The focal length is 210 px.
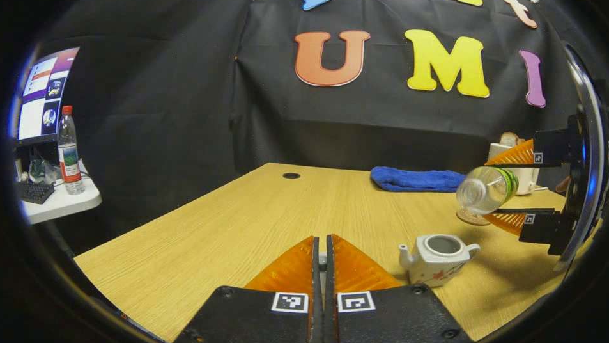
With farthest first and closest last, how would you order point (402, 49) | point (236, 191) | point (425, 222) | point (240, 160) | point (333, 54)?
point (240, 160) → point (333, 54) → point (402, 49) → point (236, 191) → point (425, 222)

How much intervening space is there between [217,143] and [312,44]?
0.582 meters

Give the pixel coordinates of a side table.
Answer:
[61,204]

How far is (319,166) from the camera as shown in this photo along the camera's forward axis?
0.721 meters

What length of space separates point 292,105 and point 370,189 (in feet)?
1.454

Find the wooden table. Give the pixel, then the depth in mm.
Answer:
(231, 221), 289 mm

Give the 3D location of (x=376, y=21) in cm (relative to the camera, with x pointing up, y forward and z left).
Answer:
(65.8, 54.0, -27.2)

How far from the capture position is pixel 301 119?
2.289ft

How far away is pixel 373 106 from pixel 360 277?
0.633m

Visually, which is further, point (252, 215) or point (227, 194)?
point (227, 194)

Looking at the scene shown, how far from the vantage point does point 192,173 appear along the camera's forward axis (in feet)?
2.216

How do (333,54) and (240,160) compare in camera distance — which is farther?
(240,160)

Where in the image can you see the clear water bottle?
(485, 190)

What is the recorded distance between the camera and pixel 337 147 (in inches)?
26.61

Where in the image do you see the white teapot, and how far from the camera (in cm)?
[438, 258], 12.9 cm

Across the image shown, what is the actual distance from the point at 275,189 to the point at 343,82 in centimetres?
47.7

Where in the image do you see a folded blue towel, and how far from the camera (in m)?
[415,178], 0.485 m

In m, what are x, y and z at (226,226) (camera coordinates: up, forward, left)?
(-0.092, 0.272, 0.114)

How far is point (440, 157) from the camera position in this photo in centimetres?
56.5

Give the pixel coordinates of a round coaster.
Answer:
(473, 217)

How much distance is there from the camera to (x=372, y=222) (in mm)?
307

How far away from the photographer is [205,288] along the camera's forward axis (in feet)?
0.468

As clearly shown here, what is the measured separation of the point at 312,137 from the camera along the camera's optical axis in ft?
2.293
